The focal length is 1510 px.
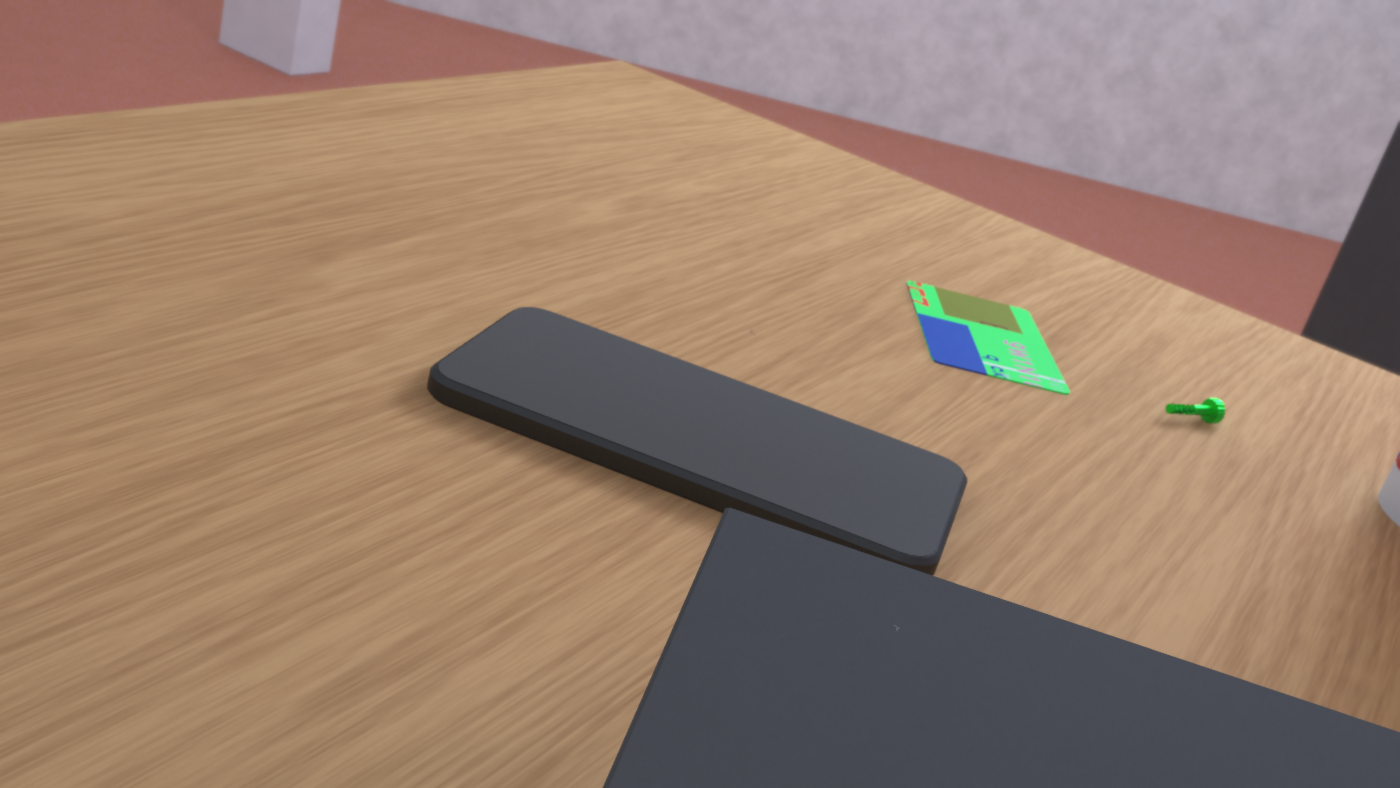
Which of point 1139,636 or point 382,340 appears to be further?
point 382,340

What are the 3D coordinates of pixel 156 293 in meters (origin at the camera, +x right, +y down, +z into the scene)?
(-0.159, -0.029, 0.442)

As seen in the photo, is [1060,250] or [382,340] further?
[1060,250]

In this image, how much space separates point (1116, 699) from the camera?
0.827ft

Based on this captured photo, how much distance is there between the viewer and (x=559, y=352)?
0.46m

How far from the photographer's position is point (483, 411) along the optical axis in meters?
0.42

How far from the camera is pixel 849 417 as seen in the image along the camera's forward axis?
491 millimetres

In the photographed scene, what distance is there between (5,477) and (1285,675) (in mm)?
328

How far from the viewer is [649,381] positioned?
1.494 ft

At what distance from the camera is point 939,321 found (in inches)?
23.46

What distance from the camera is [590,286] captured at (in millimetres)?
536

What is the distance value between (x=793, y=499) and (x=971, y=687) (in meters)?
0.17

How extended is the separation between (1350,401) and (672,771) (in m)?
0.52

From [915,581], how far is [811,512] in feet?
0.45

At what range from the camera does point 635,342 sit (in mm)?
480

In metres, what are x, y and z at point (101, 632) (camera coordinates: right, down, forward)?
(-0.119, 0.047, 0.300)

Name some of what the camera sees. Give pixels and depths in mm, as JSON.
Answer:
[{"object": "card", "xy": [984, 338], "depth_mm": 591}]
